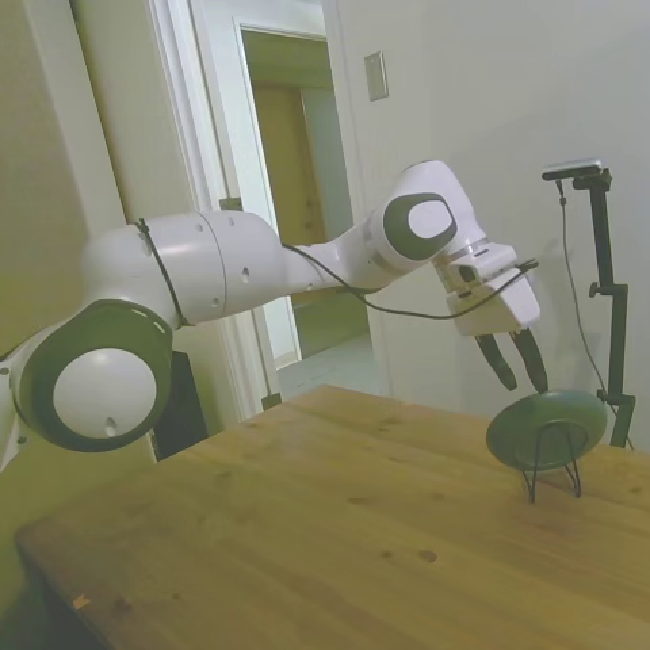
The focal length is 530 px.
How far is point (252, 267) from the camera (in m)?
0.516
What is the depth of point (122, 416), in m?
0.405
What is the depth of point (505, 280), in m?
0.667
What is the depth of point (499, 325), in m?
0.714
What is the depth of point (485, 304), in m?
0.727
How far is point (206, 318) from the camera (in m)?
0.529
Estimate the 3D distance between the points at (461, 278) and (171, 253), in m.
0.368
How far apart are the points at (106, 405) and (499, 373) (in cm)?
55.1
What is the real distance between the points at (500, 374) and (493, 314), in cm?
12.8
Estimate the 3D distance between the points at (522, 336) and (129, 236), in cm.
47.1
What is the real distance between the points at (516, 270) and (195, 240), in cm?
38.4
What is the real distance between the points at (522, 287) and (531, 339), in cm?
8.0
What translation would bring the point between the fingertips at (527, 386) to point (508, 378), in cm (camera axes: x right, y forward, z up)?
-2.0, 3.7, 0.8
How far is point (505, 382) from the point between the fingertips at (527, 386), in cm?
4.3
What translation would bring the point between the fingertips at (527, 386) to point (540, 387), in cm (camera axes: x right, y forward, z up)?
0.7, -4.7, 0.4
